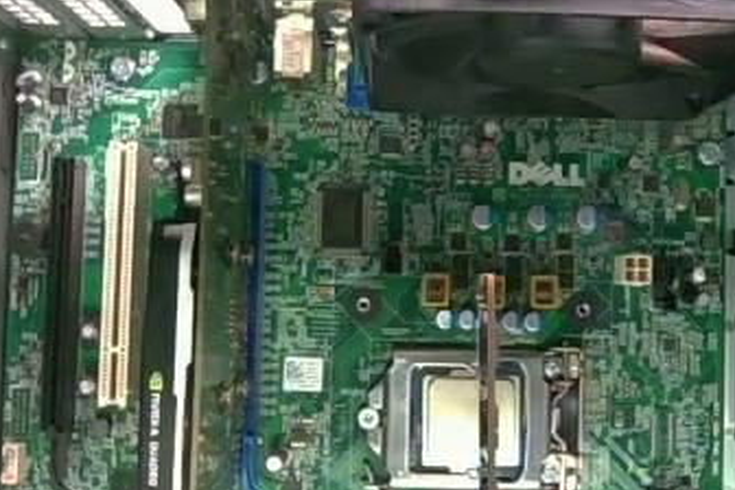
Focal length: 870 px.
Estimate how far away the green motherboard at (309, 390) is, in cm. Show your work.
True size ≈ 24.2 cm
Endpoints: (5, 388), (720, 395)
Size in pixels = √((720 − 5)² + (395 − 388)²) = 715 px
Depth = focal length × true size ÷ size in pixels = 870 × 24.2 ÷ 715 = 29.4 cm
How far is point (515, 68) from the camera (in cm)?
20.6
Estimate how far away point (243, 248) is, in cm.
26.7
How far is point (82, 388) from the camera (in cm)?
27.8
